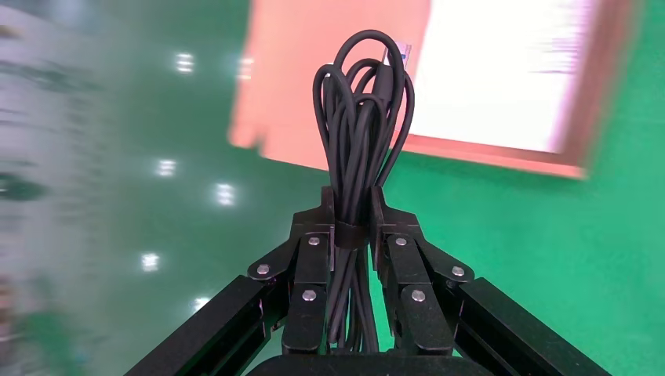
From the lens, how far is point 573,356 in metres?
0.078

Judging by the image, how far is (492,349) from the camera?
0.305 ft

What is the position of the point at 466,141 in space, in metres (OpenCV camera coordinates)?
(0.130, -0.050, 0.334)

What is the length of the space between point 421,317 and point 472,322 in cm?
2.3

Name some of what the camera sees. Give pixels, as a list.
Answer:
- data cable (360,142)

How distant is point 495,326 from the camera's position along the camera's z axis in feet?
0.297

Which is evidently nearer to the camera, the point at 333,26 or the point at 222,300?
the point at 222,300

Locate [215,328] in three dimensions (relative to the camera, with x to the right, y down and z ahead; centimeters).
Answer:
(-2.9, 3.4, 8.5)

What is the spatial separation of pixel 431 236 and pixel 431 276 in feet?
0.810

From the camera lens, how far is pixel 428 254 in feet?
0.389

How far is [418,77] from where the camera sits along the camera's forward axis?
1.187 ft

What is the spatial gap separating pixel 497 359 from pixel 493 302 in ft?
0.048

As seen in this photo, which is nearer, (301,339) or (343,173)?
(301,339)

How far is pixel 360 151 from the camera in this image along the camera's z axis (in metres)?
0.151

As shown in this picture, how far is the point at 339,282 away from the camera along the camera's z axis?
0.159m

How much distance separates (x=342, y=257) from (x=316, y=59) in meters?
0.325

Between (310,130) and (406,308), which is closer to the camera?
(406,308)

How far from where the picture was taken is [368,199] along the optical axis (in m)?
0.160
